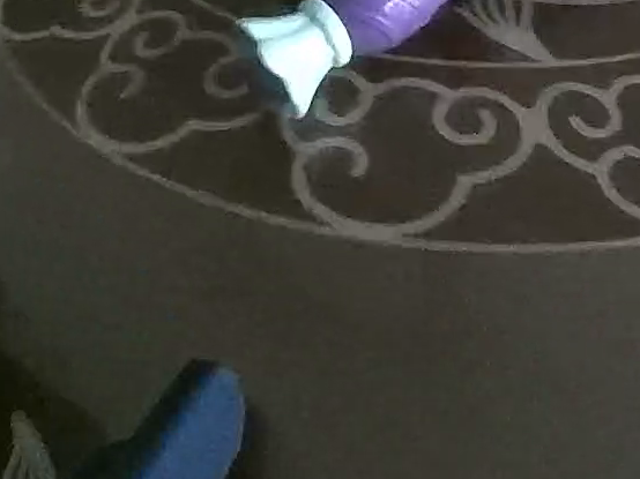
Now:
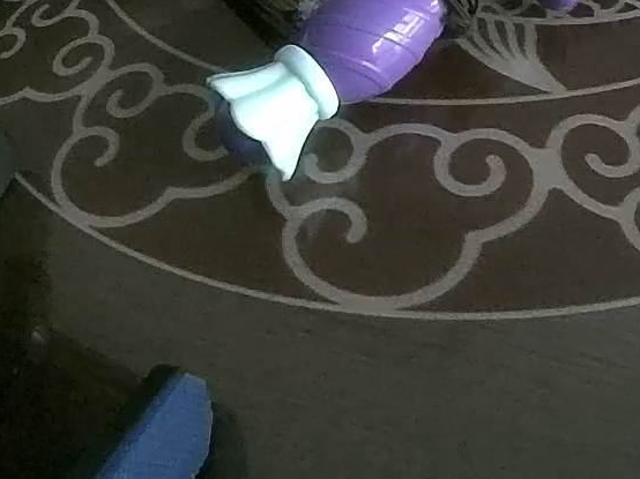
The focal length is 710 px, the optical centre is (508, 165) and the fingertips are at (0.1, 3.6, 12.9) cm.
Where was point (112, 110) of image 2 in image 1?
[138, 49]
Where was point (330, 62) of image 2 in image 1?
[348, 16]
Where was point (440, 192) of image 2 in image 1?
[437, 138]
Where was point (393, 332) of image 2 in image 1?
[387, 256]
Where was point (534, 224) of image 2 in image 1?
[519, 172]
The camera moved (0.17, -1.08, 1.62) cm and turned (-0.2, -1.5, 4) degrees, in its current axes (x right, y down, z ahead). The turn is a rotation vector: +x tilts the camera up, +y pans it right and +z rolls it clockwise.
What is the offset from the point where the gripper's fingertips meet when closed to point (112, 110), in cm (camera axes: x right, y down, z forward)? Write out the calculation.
Match in image 1: (138, 49)
Lens distortion: large, but it has little effect on this depth
With the camera's turn undone = (138, 49) rotated by (0.2, 1.5, -4) degrees = (154, 73)
Shift in x = 154 - 112 = 42 px
Pixels from centre = 154 - 508 = -354 px
Depth = (focal length * move right - pixels from centre * move ahead) / shift = (710 * 0.17 - (-354) * 1.62) / 42 = (120.7 - (-573.48)) / 42 = 694.18 / 42 = 16.5 cm
Right of the camera: about -10.4 cm
Down from the camera: about -1.4 cm
Offset = (right, down, depth) - fingertips = (-10.4, -1.4, 16.5) - (0.1, 3.6, 12.9) = (-10.5, -5.0, 3.6) cm
Is that point where the fingertips would close? no
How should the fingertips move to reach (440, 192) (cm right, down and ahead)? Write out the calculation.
Match in image 1: (437, 138)
Lens distortion: small
With the camera's turn undone = (437, 138) rotated by (0.2, 1.5, -4) degrees = (454, 140)
Shift in y = 140 - 192 = -52 px
Pixels from centre = 140 - 165 = -25 px
Depth = (focal length * move down - pixels from centre * move ahead) / shift = (710 * (-1.08) - (-25) * 1.62) / (-52) = (-766.8 - (-40.5)) / (-52) = -726.3 / (-52) = 14.0 cm
Right of the camera = (x - centre x) * depth / focal length = (440 - 508) * 14.0 / 710 = -1.3 cm
Down from the camera = (y - centre y) * depth / focal length = (192 - 165) * 14.0 / 710 = 0.5 cm
Offset = (right, down, depth) - fingertips = (-1.3, 0.5, 14.0) - (0.1, 3.6, 12.9) = (-1.4, -3.1, 1.1) cm
Is that point where the fingertips would close? no
